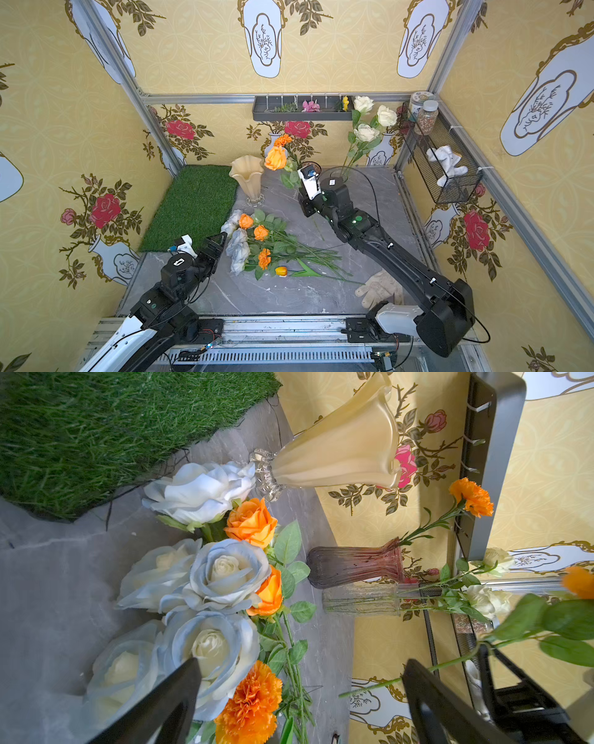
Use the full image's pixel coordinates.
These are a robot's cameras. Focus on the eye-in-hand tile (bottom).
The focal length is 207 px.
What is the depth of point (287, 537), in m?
0.307
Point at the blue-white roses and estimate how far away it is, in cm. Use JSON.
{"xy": [222, 574], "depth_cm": 18.4}
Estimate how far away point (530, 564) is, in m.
0.717
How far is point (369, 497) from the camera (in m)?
0.669
